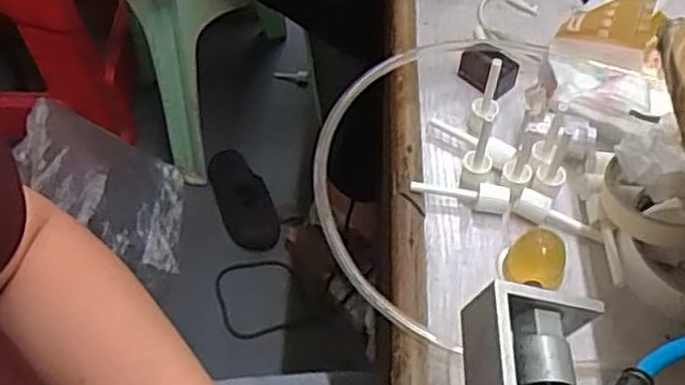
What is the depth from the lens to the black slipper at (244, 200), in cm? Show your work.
Edge pixels: (224, 149), (264, 251)
Actual size across the line of sight ≈ 20.0 cm
Size in the image = √((264 − 224)² + (251 − 149)²) = 110 px
Focal length ≈ 710 px
Depth = focal length × actual size ÷ size in the image = 710 × 20.0 ÷ 110 = 129.1 cm
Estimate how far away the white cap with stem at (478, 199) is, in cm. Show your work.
Edge pixels: (409, 185), (509, 201)
Actual size across the line of sight ≈ 6.7 cm
Size in the image = √((509 − 409)² + (201 − 185)²) = 101 px
Depth = focal length × actual size ÷ size in the image = 710 × 6.7 ÷ 101 = 47.1 cm
